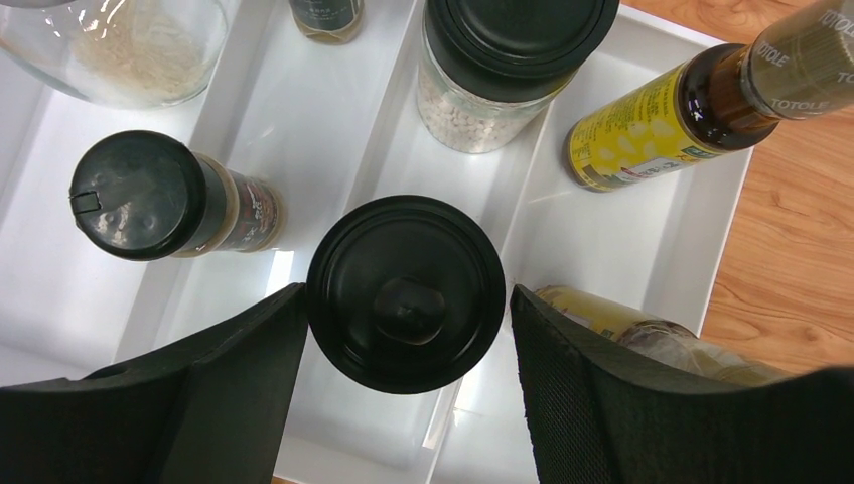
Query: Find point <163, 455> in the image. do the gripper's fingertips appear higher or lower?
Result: higher
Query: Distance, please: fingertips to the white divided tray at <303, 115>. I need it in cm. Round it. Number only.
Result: 14
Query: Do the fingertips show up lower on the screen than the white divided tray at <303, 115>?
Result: yes
